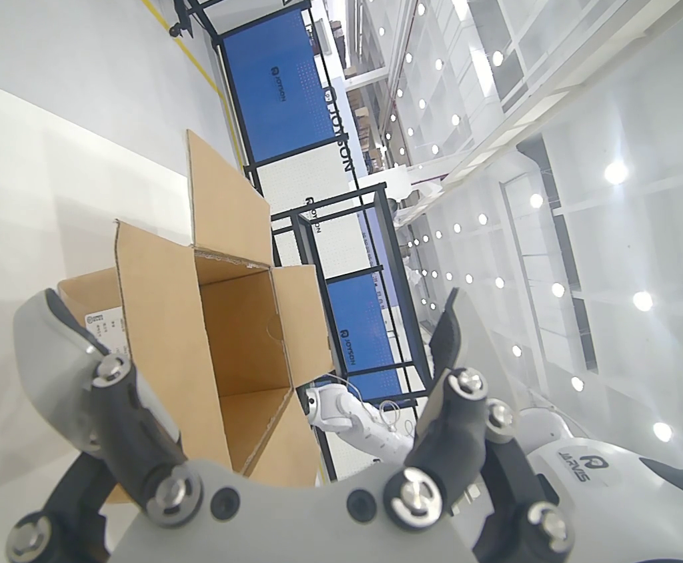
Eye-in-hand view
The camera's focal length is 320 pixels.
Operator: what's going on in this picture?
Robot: a robot gripper is in front of an open, empty-looking container in a big, brightly lit indoor space with blue and white panels and another robot arm nearby.
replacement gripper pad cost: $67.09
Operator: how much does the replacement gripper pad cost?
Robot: the replacement gripper pad costs $67.09.
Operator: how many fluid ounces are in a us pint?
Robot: 16 fluid ounces
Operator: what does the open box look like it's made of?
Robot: brown cardboard
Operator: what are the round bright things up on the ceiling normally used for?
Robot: lighting up the room
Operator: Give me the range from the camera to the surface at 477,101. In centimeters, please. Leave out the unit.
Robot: 479
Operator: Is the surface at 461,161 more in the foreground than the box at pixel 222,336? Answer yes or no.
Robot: No.
